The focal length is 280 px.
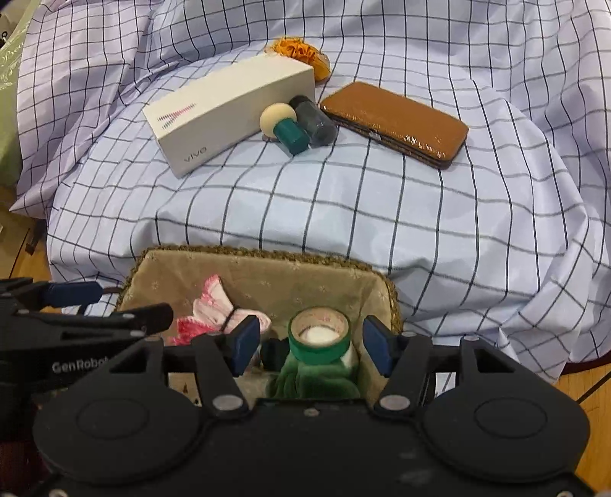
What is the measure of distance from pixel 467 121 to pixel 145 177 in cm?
38.6

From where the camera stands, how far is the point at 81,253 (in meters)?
0.253

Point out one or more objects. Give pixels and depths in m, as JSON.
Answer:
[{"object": "green tape roll", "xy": [319, 340], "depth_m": 0.205}, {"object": "small teal bottle", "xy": [284, 127], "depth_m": 0.259}, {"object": "brown case", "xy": [397, 120], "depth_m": 0.259}, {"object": "checked cloth", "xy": [343, 206], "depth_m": 0.229}, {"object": "woven basket", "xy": [388, 285], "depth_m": 0.206}, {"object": "white box", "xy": [228, 111], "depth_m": 0.252}]

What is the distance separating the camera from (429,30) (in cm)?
32.0

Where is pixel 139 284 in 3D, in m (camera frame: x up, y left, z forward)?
(-0.032, 0.166, 0.235)

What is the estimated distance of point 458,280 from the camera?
0.205m

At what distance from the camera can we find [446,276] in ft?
0.680

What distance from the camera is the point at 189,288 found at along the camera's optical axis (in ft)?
0.896

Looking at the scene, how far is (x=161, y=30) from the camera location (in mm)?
356

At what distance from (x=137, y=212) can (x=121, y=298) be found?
9.2 centimetres

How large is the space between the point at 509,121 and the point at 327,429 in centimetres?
35.6

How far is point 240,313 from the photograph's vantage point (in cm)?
22.3

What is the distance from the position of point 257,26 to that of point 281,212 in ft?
1.367

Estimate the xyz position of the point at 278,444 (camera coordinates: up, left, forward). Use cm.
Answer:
(-3.6, 0.7, 4.5)

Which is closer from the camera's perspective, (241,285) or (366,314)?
(366,314)

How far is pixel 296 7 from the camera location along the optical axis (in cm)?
35.7

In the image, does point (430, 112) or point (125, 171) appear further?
point (125, 171)

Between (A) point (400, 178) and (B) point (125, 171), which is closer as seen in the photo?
(A) point (400, 178)
